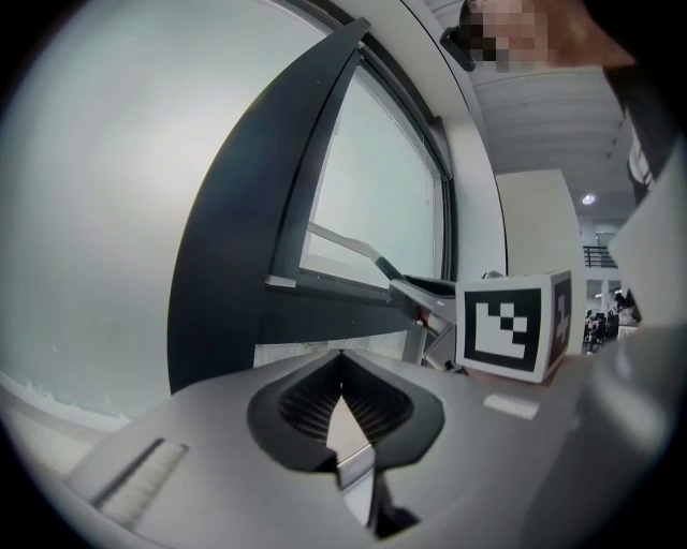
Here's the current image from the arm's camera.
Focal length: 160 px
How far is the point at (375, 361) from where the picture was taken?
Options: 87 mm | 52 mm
87 mm
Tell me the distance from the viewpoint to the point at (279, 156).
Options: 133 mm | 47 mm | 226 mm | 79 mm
133 mm
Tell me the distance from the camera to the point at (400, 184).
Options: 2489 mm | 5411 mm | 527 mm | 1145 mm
527 mm
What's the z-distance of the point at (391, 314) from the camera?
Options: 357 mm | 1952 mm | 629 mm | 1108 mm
357 mm
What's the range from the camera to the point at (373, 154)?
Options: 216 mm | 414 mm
414 mm
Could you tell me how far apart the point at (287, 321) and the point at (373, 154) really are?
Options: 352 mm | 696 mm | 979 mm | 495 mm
495 mm
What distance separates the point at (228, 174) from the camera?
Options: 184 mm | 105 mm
105 mm
